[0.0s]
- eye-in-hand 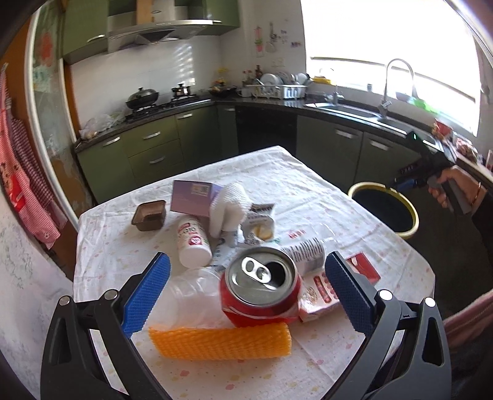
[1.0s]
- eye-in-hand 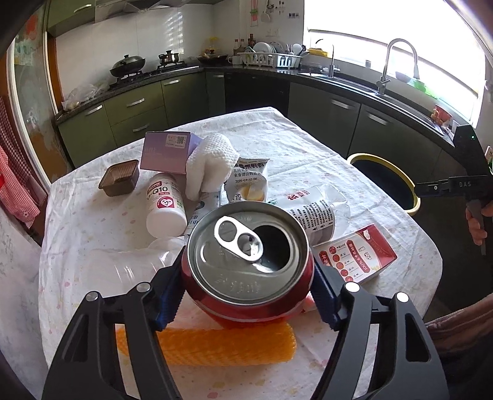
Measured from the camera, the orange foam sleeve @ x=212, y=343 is 8.9 cm away.
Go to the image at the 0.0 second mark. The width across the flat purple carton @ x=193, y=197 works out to 5.4 cm.
